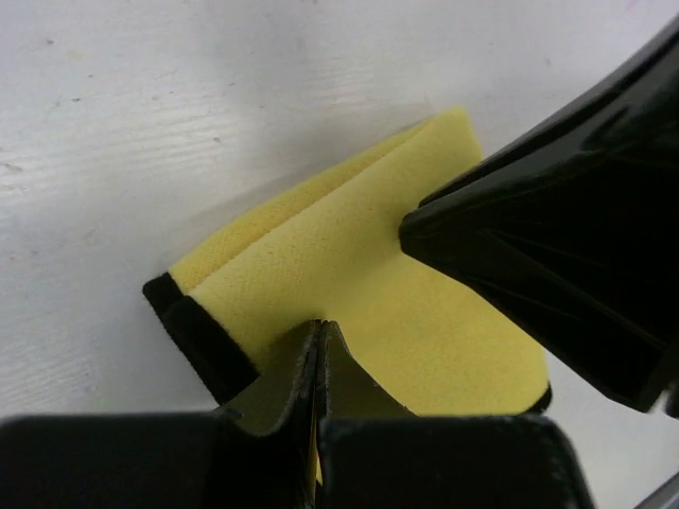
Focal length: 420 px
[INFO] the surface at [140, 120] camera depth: 14.1 centimeters.
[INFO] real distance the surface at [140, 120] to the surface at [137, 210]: 3.1 centimeters.
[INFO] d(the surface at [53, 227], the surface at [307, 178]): 9.0 centimeters.
